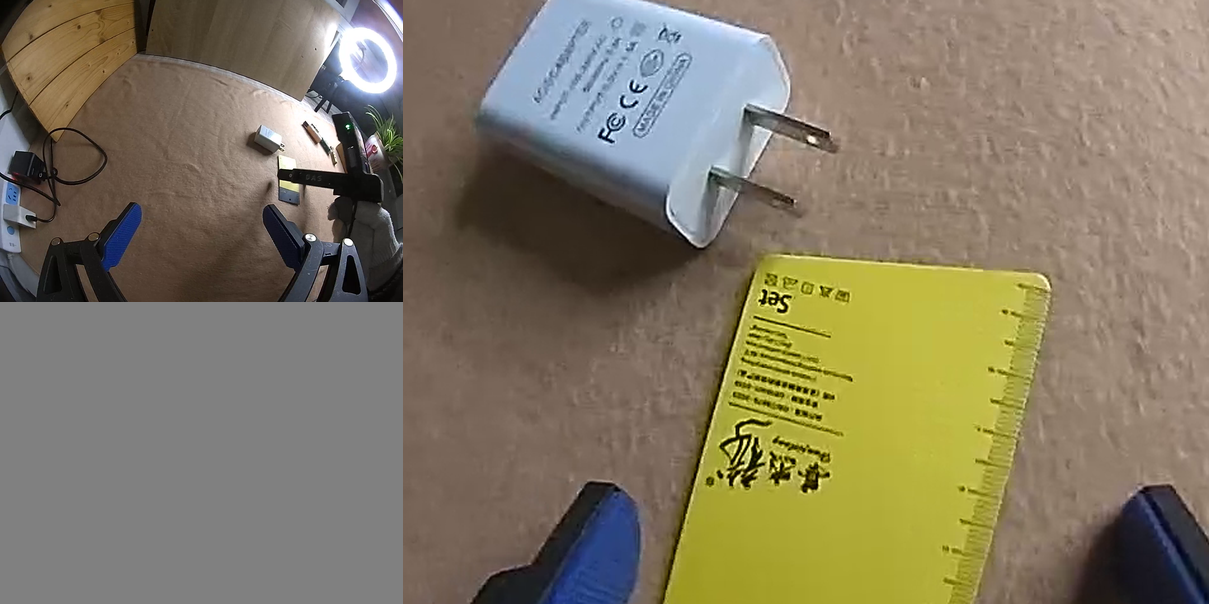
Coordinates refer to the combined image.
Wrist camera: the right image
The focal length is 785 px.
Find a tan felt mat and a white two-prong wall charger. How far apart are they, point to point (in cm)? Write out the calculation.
Tan felt mat: pixel (1126, 43), depth ≈ 13.7 cm
White two-prong wall charger: pixel (632, 114), depth ≈ 11.9 cm
Offset in the image plane ≈ 8.8 cm
Depth offset = 13.7 − 11.9 = 1.8 cm
Distance = √(offset in the image plane² + depth offset²) = √(8.8² + 1.8²) = 9.0 cm
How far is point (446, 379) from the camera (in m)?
0.14
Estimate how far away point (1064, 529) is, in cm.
11.7
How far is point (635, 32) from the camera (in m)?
0.12
